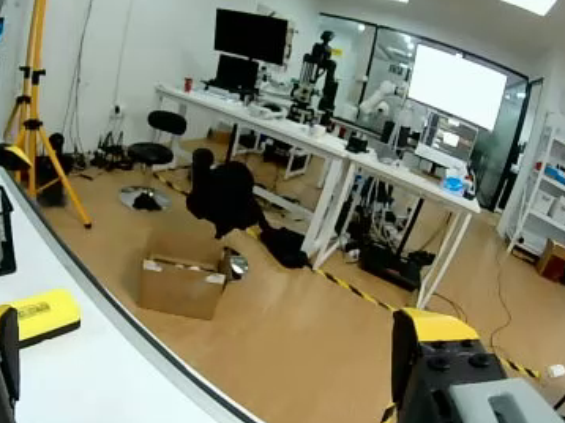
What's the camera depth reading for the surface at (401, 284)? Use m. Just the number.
2.15
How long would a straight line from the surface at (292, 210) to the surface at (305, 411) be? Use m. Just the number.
1.57
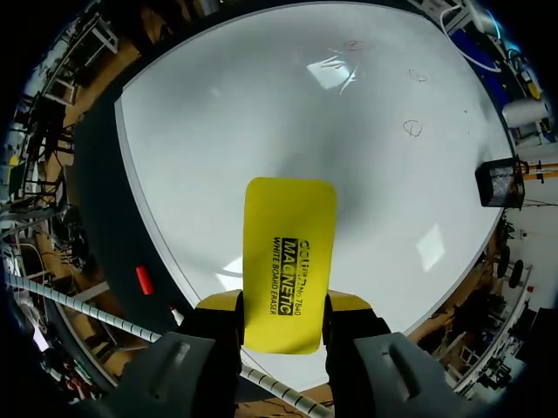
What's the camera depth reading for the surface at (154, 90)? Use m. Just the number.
0.17
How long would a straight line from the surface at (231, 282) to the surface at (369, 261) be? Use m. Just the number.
0.15
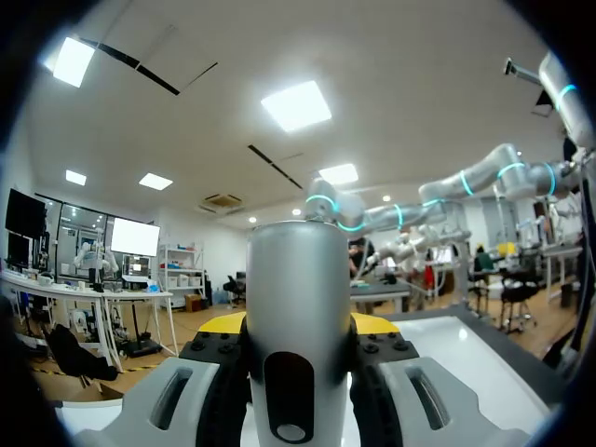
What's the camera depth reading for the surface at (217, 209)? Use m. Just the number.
4.80
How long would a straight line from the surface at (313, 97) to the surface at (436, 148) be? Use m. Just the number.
2.21
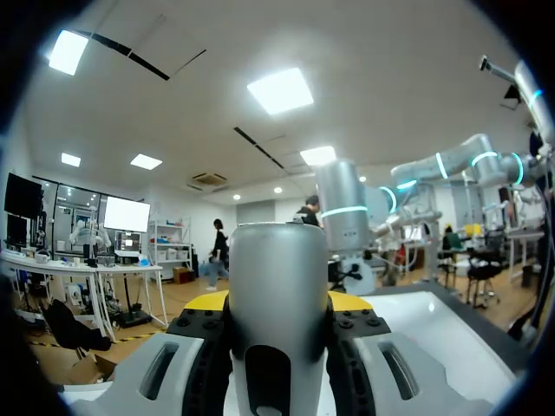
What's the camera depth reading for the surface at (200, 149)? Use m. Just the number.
2.88
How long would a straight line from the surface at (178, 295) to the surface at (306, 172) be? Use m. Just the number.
3.80
